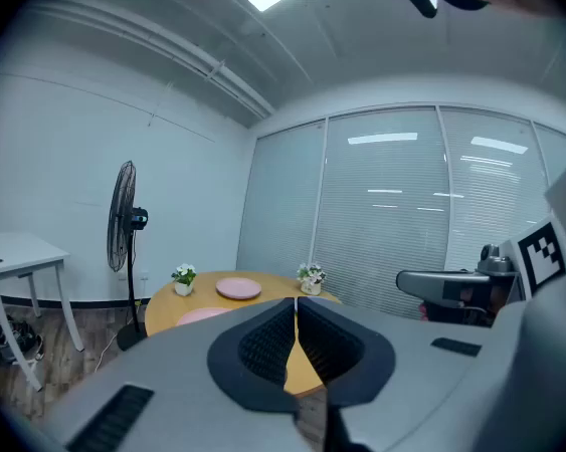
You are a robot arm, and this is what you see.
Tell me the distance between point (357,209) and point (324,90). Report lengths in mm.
Roughly 1682 millimetres in a straight line.
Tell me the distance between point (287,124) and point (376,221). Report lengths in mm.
Roughly 1694 millimetres in a straight line.
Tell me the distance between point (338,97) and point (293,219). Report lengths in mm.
Roughly 1573 millimetres in a straight line.
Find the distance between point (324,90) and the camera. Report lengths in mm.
1547 millimetres or so.
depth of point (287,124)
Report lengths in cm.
182.6 centimetres.
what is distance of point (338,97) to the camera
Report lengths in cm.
That's 141.9 centimetres.
